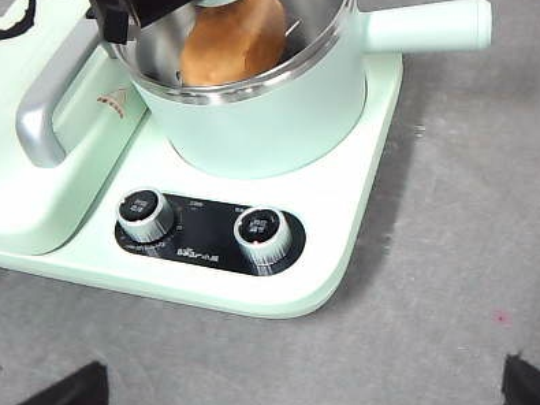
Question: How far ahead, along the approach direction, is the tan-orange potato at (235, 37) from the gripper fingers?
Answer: Roughly 31.2cm.

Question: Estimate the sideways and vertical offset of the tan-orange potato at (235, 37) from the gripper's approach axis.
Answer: It's 4.5cm to the left and 4.5cm up in the gripper's frame.

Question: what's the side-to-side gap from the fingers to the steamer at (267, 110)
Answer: It's 2.3cm to the left.

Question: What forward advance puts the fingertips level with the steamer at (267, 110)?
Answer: I'd say 27.4cm.

